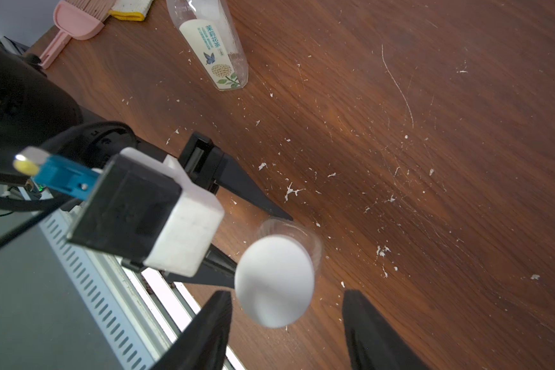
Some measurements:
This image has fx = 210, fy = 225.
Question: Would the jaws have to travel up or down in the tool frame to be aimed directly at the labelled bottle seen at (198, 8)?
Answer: Up

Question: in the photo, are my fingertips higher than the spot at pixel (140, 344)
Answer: Yes

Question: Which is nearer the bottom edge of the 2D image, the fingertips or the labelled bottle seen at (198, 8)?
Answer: The fingertips

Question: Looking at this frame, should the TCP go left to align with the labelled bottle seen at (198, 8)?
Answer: Yes

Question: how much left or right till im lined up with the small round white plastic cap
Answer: Left: 8 millimeters

